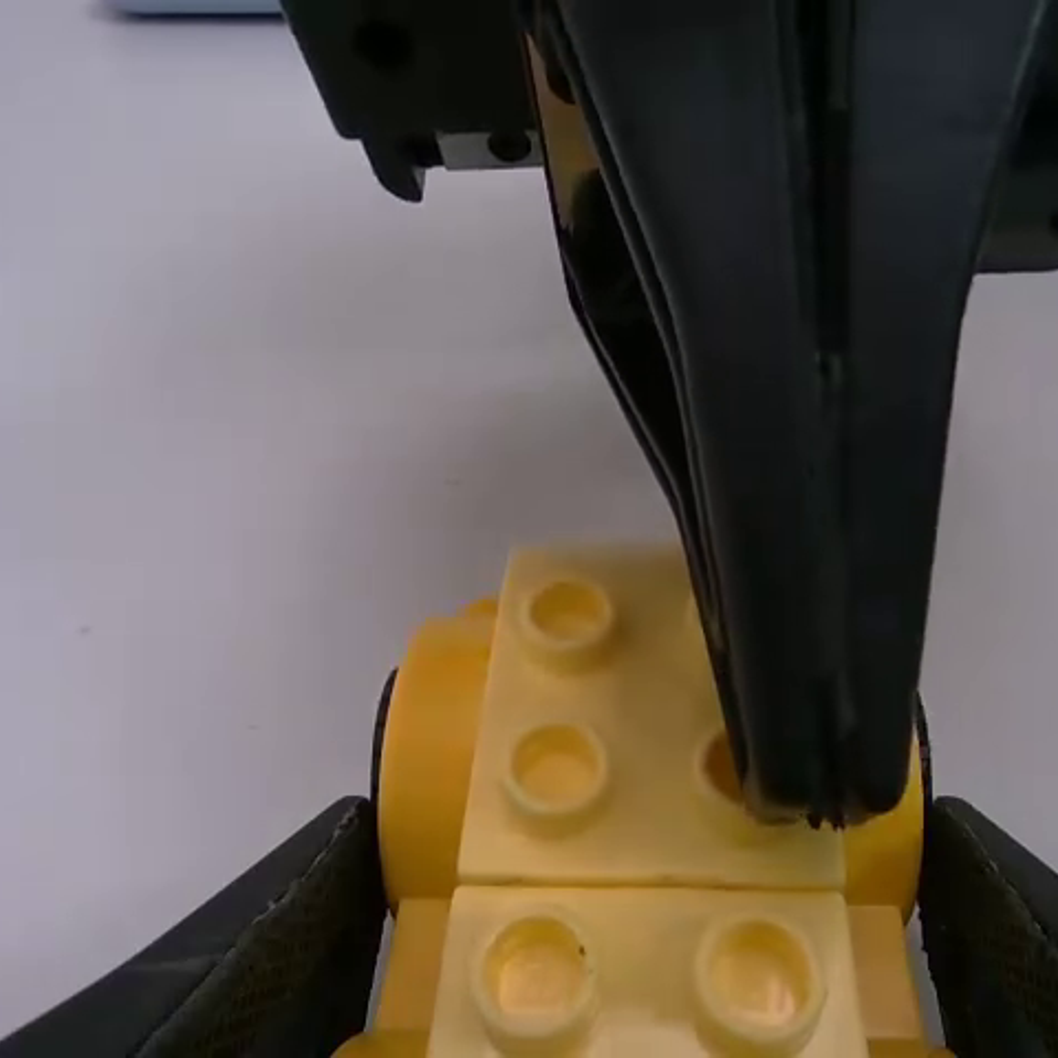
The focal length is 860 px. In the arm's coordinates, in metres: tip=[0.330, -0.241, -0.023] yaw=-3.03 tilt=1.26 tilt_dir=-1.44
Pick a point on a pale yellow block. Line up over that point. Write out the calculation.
Pale yellow block: at (554, 970)
Spot straight below the gripper: (642, 849)
Offset right in the picture: about -0.004 m
Offset up in the picture: about -0.021 m
Picture right, in the arm's axes = (cos(yaw), sin(yaw)) = (cos(-3.03), sin(-3.03)) = (-0.994, -0.111)
Picture up, in the arm's axes = (-sin(yaw), cos(yaw)) = (0.111, -0.994)
Move = offset right * picture right + offset up * picture up = -0.004 * (-0.994, -0.111) + (-0.021) * (0.111, -0.994) = (0.002, 0.021) m
New position = tip + move = (0.330, -0.241) + (0.002, 0.021) = (0.332, -0.220) m
Distance to move = sqrt(0.002^2 + 0.021^2) = 0.021 m
Lined up before the move (within 0.02 m)? 0.021 >= 0.02, so no
